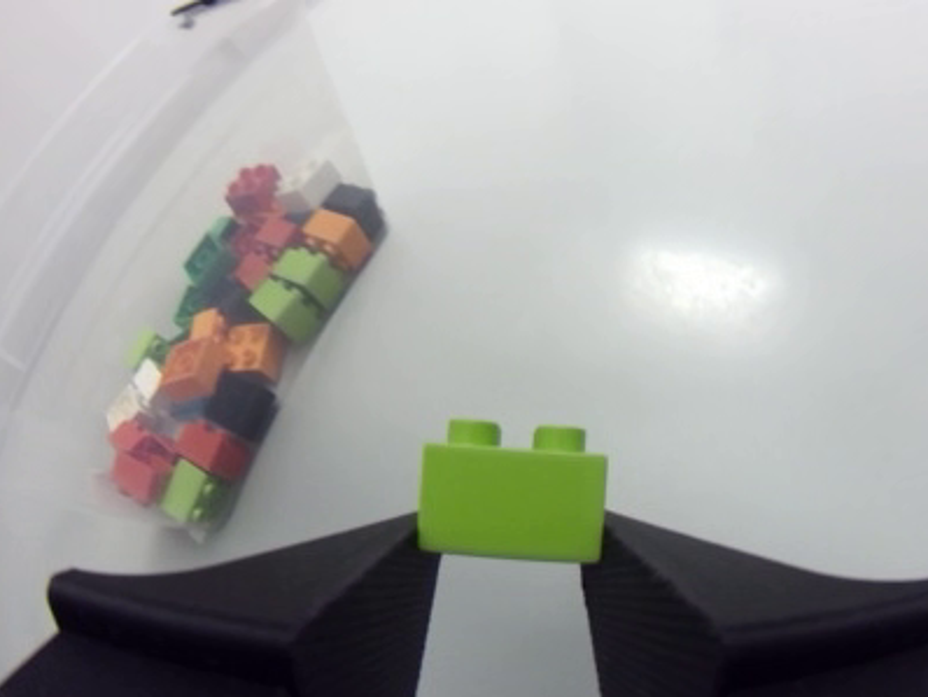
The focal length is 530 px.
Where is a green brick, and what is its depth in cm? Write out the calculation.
Location: (511, 500)
Edges: (420, 483), (604, 497)
Span in pixels = sqrt((604 - 420)^2 + (497 - 483)^2) = 185 px
Actual span: about 3.1 cm
Depth = focal length * actual span / span in pixels = 530 * 3.1 / 185 = 8.9 cm
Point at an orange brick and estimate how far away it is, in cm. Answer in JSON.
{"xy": [334, 236], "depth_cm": 28.4}
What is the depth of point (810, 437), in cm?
21.5
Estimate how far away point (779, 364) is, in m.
0.232
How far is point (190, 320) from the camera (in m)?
0.208
